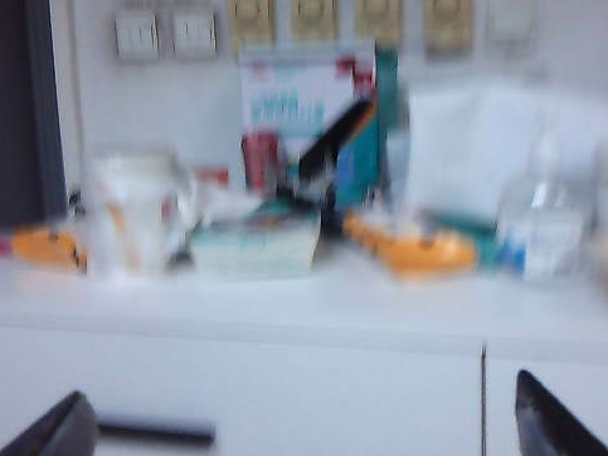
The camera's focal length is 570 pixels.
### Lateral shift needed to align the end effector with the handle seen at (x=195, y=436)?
Left 13.0 centimeters.

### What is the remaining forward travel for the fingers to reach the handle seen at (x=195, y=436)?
22.9 centimeters.

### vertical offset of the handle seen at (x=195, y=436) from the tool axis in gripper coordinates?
Down 36.0 centimeters.

